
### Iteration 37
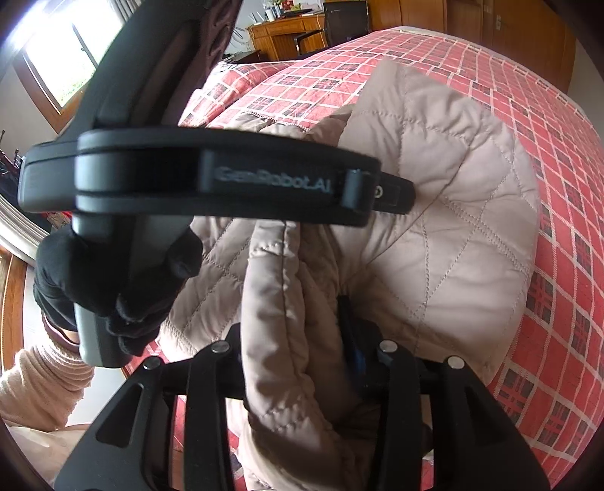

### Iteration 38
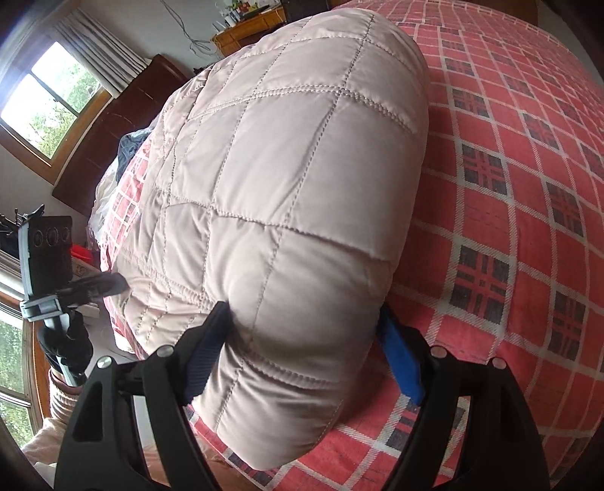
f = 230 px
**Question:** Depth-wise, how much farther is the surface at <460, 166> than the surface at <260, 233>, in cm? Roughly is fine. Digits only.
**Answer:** 3

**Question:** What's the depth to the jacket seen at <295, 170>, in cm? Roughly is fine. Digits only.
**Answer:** 10

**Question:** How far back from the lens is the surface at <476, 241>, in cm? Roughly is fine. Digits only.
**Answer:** 11

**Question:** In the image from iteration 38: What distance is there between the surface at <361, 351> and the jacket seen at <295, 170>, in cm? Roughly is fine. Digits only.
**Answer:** 9

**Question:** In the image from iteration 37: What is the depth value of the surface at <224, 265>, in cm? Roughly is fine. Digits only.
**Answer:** 14

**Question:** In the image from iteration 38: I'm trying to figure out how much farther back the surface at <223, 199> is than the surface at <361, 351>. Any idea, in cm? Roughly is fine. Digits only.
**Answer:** 3

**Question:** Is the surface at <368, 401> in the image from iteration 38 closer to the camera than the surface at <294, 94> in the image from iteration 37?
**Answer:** Yes.

